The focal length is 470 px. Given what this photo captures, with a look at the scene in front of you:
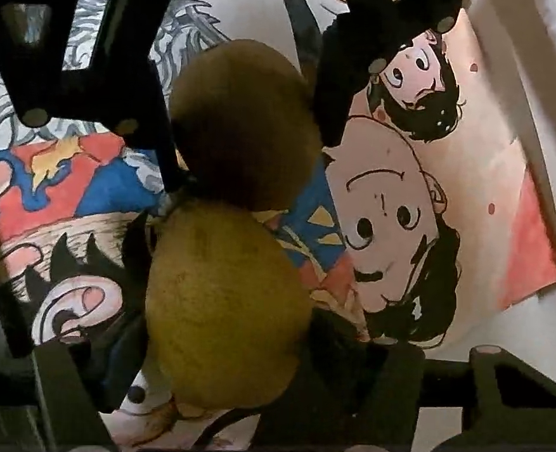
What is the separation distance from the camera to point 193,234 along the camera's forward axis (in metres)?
0.13

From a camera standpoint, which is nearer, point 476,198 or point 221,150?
point 221,150

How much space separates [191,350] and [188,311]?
1.0 cm

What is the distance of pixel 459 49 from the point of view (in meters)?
0.28

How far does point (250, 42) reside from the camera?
16.4 centimetres

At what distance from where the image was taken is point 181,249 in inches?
5.09

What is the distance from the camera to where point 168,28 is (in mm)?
189

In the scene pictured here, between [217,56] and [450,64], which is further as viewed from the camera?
[450,64]

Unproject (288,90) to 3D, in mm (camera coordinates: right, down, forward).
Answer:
(4, -47, 160)

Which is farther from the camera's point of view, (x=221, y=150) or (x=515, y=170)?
(x=515, y=170)

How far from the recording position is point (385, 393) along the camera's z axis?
7.7 cm

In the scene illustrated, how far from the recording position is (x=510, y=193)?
279 millimetres

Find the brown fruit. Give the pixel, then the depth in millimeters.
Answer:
[246, 126], 154 millimeters

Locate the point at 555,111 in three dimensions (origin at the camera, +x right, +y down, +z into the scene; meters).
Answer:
(0.166, -0.065, 0.240)

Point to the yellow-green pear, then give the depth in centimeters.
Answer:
(230, 303), 11.8 centimeters

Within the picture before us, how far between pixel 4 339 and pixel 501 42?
31.7 cm

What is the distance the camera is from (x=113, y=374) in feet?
0.32

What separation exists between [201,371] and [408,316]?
14.1cm

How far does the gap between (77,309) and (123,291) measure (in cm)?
1.8
